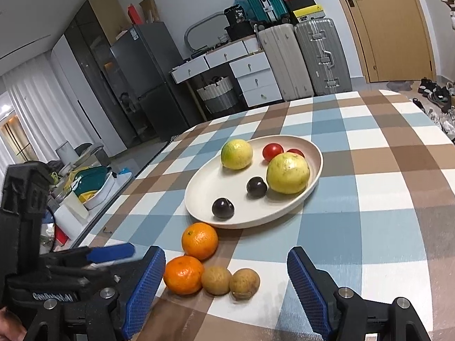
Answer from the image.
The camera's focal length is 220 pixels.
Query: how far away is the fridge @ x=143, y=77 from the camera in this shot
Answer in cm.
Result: 199.0 centimetres.
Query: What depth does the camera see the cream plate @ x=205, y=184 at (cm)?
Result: 34.2 centimetres.
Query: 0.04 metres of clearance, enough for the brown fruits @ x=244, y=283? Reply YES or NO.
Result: YES.
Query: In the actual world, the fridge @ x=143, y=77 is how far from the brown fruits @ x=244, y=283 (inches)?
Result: 97.9 inches.
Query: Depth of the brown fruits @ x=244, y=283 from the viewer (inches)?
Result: 6.5 inches.
